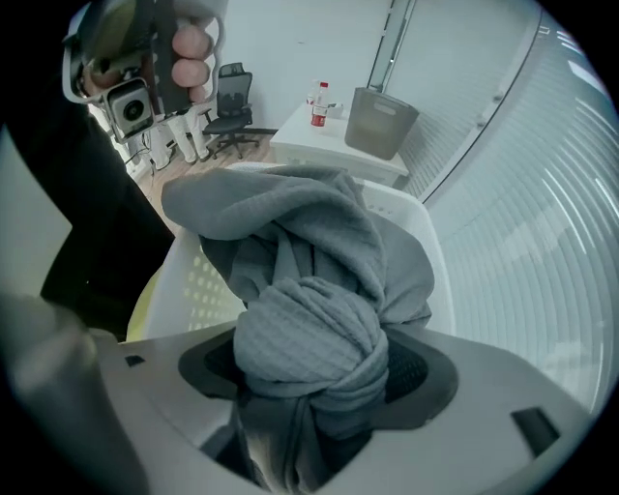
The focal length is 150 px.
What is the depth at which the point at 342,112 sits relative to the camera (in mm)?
735

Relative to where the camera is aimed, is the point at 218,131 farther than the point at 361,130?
Yes

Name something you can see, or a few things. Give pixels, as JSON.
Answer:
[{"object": "grey garment", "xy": [301, 291]}, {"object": "white basket", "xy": [430, 252]}, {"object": "red-capped bottle", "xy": [316, 105]}]

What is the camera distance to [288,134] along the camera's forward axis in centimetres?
53.6

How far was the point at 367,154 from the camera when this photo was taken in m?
0.54

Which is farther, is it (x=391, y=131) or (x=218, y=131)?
(x=218, y=131)

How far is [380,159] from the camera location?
53.0 cm

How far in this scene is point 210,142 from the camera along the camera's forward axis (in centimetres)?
170.6

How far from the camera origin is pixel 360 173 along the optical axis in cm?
58.9

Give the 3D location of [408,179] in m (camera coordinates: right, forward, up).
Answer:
(0.463, 0.586, 0.325)

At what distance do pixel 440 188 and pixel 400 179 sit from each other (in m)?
0.31

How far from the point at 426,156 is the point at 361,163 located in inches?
11.13

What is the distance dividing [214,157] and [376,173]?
201.9 centimetres

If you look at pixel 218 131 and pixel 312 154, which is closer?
pixel 312 154

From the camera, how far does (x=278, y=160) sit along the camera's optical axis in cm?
58.0

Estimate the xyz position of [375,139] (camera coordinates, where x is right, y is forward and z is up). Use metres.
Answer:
(0.252, 0.471, 0.423)

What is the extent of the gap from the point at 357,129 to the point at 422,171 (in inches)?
12.63

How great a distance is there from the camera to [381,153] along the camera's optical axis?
50.7 centimetres
